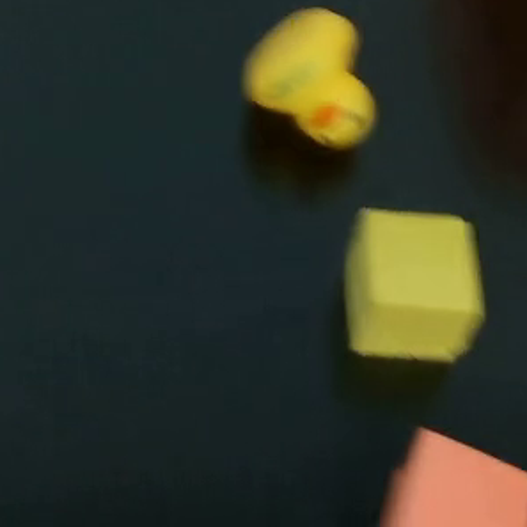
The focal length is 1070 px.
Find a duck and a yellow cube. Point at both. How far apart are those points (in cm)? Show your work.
Duck: pixel (307, 80), depth: about 41.7 cm
Yellow cube: pixel (412, 286), depth: about 36.2 cm
Difference across the image: about 7.8 cm
Depth difference = 41.7 - 36.2 = 5.5 cm
Straight-line distance = sqrt(difference across the image^2 + depth difference^2) = sqrt(7.8^2 + 5.5^2) = 9.5 cm
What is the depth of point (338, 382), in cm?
37.7
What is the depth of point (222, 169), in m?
0.430
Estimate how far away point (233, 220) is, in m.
0.414
